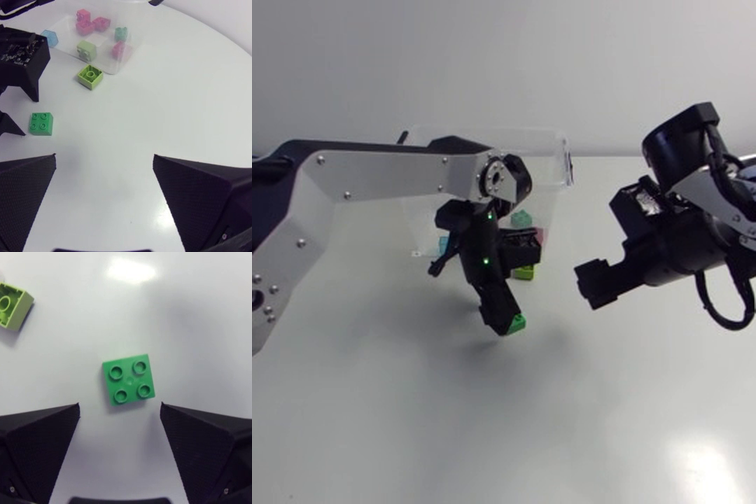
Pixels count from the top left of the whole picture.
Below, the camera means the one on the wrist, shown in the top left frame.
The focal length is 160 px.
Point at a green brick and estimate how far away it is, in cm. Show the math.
Pixel: (41, 124)
Edge pixels: (40, 112), (40, 135)
Apparent span = 135 - 112 = 23 px
Actual span ~ 3.4 cm
Distance = focal length * actual span / apparent span = 160 * 3.4 / 23 = 23.7 cm
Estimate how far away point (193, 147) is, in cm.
23.7
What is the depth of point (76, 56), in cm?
29.7
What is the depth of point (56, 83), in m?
0.28
